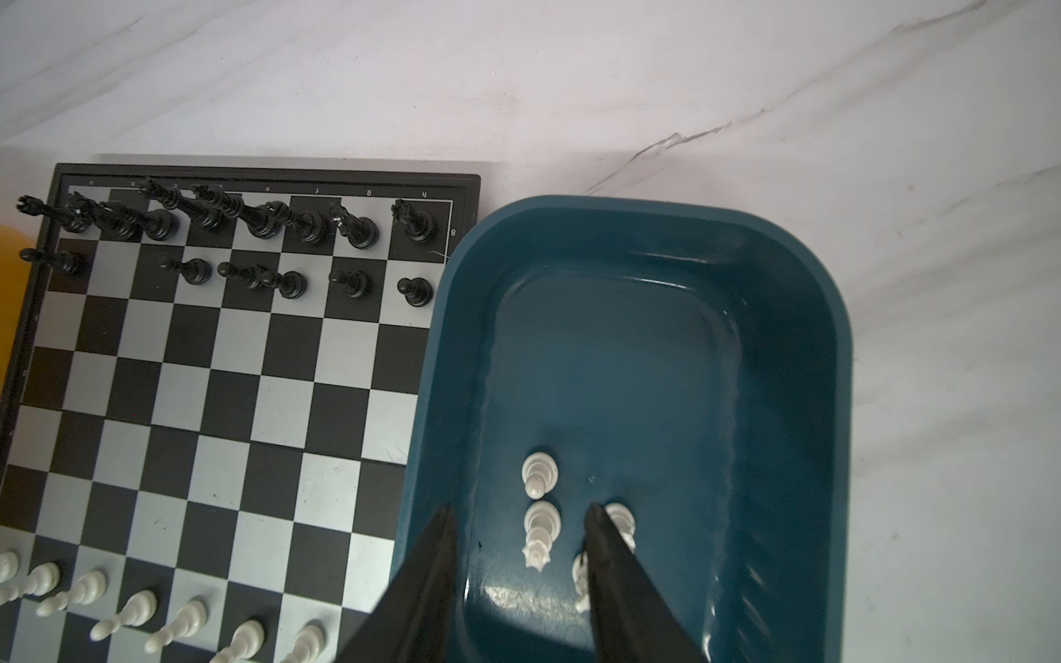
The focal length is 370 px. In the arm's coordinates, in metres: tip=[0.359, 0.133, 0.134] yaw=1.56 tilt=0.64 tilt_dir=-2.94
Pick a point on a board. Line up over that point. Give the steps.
Board: at (208, 412)
Spot straight below the gripper: (544, 443)
Error right in the picture ≈ -0.203 m
Error up in the picture ≈ 0.015 m
Picture right, in the arm's axes = (cos(yaw), sin(yaw)) = (cos(1.56), sin(1.56)) = (0.011, 1.000)
Picture up, in the arm's axes = (-sin(yaw), cos(yaw)) = (-1.000, 0.011)
Move = error right × picture right + error up × picture up = -0.203 × (0.011, 1.000) + 0.015 × (-1.000, 0.011) = (-0.017, -0.203) m
Target = tip + move = (0.359, 0.133) + (-0.017, -0.203) = (0.342, -0.070) m
Length of the move = √((-0.017)² + (-0.203)²) = 0.204 m
Lined up already (within 0.02 m)? 0.204 ≥ 0.02, so no
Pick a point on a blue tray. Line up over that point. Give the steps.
Blue tray: at (639, 341)
Spot straight below the gripper: (544, 443)
Error right in the picture ≈ 0.053 m
Error up in the picture ≈ 0.053 m
Picture right, in the arm's axes = (cos(yaw), sin(yaw)) = (cos(1.56), sin(1.56)) = (0.011, 1.000)
Picture up, in the arm's axes = (-sin(yaw), cos(yaw)) = (-1.000, 0.011)
Move = error right × picture right + error up × picture up = 0.053 × (0.011, 1.000) + 0.053 × (-1.000, 0.011) = (-0.052, 0.054) m
Target = tip + move = (0.359, 0.133) + (-0.052, 0.054) = (0.307, 0.187) m
Length of the move = √((-0.052)² + 0.054²) = 0.075 m
Lined up already (within 0.02 m)? 0.075 ≥ 0.02, so no
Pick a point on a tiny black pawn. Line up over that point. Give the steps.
Tiny black pawn: at (418, 291)
Spot straight below the gripper: (544, 443)
Error right in the picture ≈ -0.065 m
Error up in the picture ≈ 0.077 m
Picture right, in the arm's axes = (cos(yaw), sin(yaw)) = (cos(1.56), sin(1.56)) = (0.011, 1.000)
Picture up, in the arm's axes = (-sin(yaw), cos(yaw)) = (-1.000, 0.011)
Move = error right × picture right + error up × picture up = -0.065 × (0.011, 1.000) + 0.077 × (-1.000, 0.011) = (-0.078, -0.064) m
Target = tip + move = (0.359, 0.133) + (-0.078, -0.064) = (0.281, 0.069) m
Length of the move = √((-0.078)² + (-0.064)²) = 0.101 m
Lined up already (within 0.02 m)? 0.101 ≥ 0.02, so no
